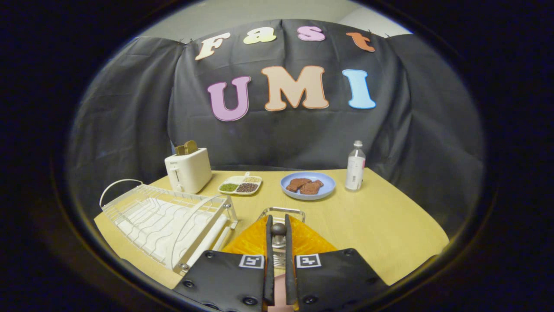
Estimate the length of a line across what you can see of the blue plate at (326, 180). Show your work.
True size ~ 21.0 cm
Opposite edges: (281, 185), (335, 185)
Size in pixels = 335 - 281 = 54 px
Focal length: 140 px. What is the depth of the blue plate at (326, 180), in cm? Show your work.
Depth = focal length * true size / size in pixels = 140 * 21.0 / 54 = 54.4 cm
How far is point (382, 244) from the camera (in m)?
0.208
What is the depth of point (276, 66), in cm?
66.9
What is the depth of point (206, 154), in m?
0.604
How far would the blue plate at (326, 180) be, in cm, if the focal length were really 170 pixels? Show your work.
Depth = focal length * true size / size in pixels = 170 * 21.0 / 54 = 66.1 cm
